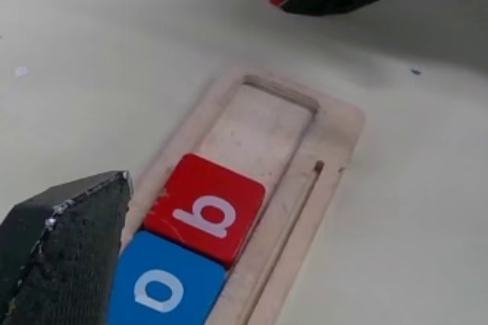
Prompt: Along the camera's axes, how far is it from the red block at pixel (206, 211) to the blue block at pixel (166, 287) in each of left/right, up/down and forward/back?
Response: Left 1.0 centimetres, down 2.1 centimetres, back 1.6 centimetres.

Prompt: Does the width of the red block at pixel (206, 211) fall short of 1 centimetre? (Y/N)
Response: N.

